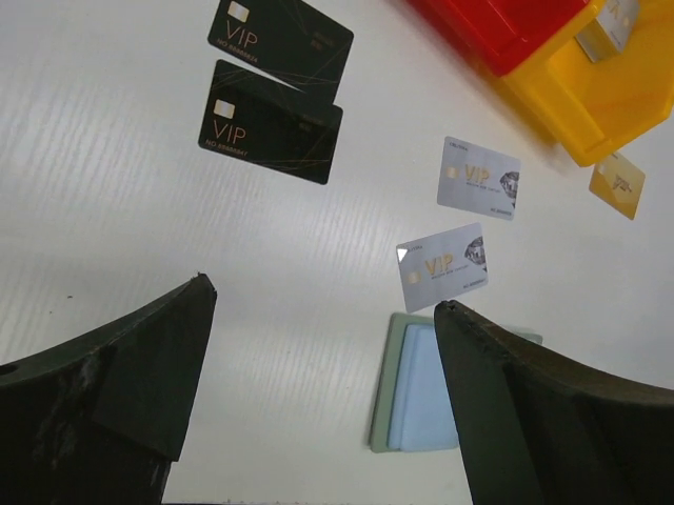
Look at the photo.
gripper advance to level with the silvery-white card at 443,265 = 0.123 m
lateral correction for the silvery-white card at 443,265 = right
